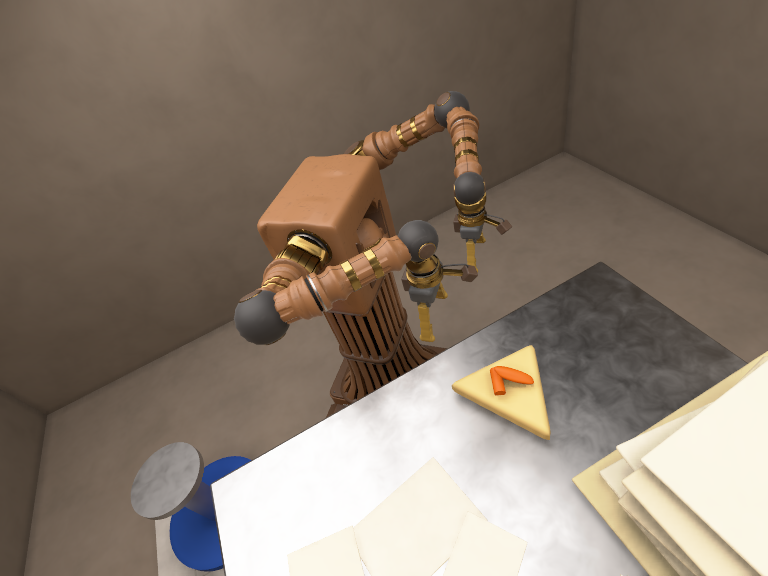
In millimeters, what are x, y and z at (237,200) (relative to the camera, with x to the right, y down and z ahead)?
(-755, -451, 2168)

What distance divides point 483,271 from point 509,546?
1700 millimetres

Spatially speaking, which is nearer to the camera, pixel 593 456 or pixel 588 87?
pixel 593 456

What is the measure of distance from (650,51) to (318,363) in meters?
2.31

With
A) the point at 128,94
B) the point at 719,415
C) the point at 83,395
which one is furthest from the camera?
the point at 83,395

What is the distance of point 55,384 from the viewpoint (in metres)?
2.34

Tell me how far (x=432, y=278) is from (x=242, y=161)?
1629mm

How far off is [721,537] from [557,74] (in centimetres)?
261.0

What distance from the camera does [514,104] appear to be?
2570 mm

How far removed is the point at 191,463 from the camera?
1530 millimetres

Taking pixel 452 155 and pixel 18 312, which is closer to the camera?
pixel 18 312

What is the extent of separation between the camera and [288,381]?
2.21 metres

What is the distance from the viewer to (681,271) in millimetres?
2106

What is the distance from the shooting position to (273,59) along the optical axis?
185.7cm

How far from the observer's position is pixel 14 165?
1680mm

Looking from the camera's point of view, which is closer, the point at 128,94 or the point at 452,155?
the point at 128,94

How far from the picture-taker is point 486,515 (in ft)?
2.99

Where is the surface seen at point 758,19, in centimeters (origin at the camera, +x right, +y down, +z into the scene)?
(147.3, -105.6, 165.6)

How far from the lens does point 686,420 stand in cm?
83.6

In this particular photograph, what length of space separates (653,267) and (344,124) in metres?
1.75

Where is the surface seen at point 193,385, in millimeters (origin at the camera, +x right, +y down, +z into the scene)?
(-1057, 541, 2335)

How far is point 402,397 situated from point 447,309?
1191 millimetres

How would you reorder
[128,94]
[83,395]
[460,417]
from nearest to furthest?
[460,417], [128,94], [83,395]
